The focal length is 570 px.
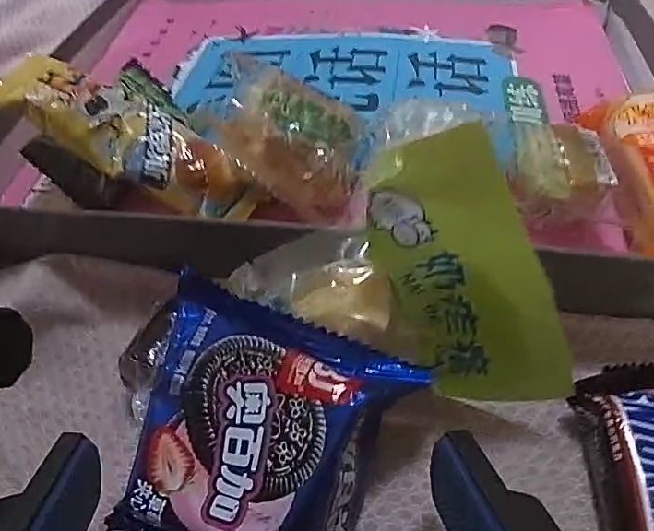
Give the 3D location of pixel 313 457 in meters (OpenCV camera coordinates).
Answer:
(-0.003, 0.042, 0.118)

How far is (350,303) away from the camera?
0.14m

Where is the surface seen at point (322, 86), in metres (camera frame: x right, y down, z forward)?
(-0.001, -0.083, 0.254)

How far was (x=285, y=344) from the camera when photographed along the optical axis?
13.3 cm

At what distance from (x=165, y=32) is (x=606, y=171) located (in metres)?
0.25

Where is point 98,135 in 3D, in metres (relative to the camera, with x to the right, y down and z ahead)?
(-0.081, -0.047, 0.187)

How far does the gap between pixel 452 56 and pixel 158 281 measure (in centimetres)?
18.3

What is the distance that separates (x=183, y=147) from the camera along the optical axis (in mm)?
191

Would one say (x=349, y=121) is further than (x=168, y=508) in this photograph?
Yes

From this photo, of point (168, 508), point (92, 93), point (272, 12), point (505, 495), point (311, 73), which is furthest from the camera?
point (272, 12)

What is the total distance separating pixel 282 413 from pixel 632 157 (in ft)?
0.48

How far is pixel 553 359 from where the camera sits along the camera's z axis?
137mm

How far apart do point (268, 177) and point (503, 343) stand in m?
0.09

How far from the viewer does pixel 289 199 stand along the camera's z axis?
181 millimetres

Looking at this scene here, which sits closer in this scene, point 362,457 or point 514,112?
point 362,457

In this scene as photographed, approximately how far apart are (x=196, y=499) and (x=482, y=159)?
0.10 metres

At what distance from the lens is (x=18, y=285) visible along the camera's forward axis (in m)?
0.18

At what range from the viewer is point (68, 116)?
18.2 cm

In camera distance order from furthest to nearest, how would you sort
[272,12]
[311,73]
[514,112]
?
[272,12] → [311,73] → [514,112]

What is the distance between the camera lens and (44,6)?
0.35 meters

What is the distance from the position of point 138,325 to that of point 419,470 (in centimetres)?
10.0

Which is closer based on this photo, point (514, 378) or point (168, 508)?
point (168, 508)

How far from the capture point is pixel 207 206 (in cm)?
19.0
